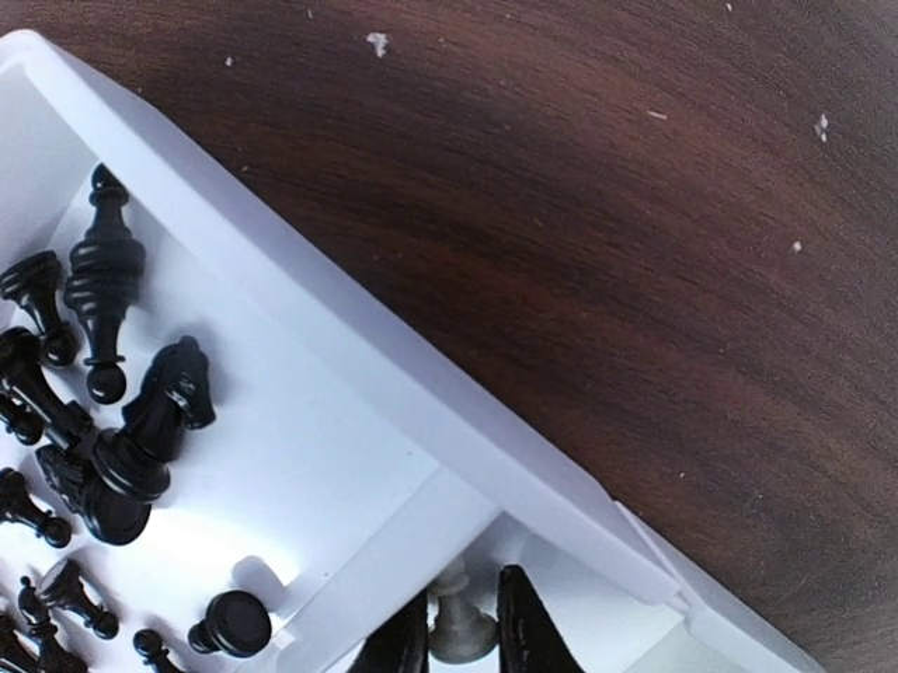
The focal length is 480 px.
How much should the claw move across and up or down to aim at the white divided tray seen at column 357, row 463, in m? Number only. Positive means right and down.
[-0.021, -0.028]

The gripper should point straight at the black pawn seen at column 107, row 260. How far must it move in each in-plane direction, in m? Number only. Use signs: + is right and down.
[-0.065, -0.071]

How far forward of the tool tip is the white divided tray seen at column 357, row 463, along the tool axis, in m? Number only.
0.009

how far is the white pawn seen at column 463, row 637 off the gripper line vertically in the hand cam
Report lengths in m. Number only. Count down as positive.
0.003

What's the depth of the black pawn seen at column 107, row 260 in this frame, in m? Number only.
0.070

So how far away from us is the white pawn seen at column 463, row 637 in this picture, in m? Number only.
0.083

